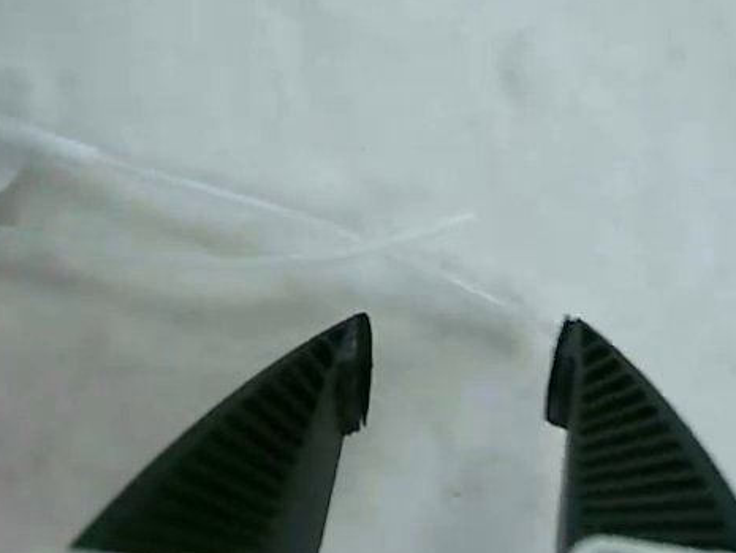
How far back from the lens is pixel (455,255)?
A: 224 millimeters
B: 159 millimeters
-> B
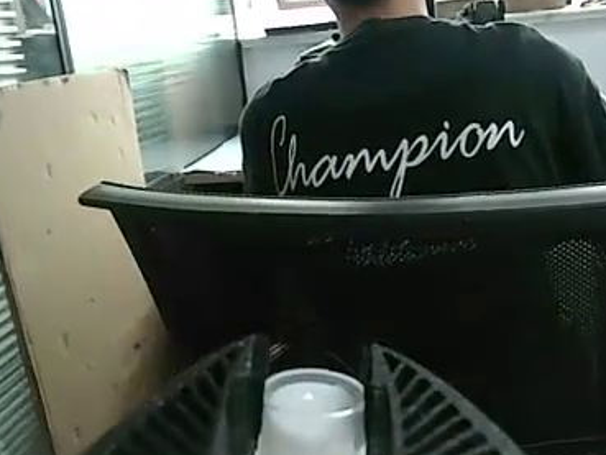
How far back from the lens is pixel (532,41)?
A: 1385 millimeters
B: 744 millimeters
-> B
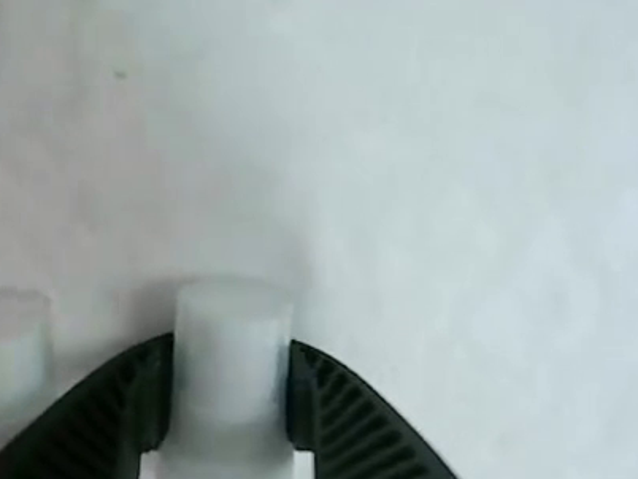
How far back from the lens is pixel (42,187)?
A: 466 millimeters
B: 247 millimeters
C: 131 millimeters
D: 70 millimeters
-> C
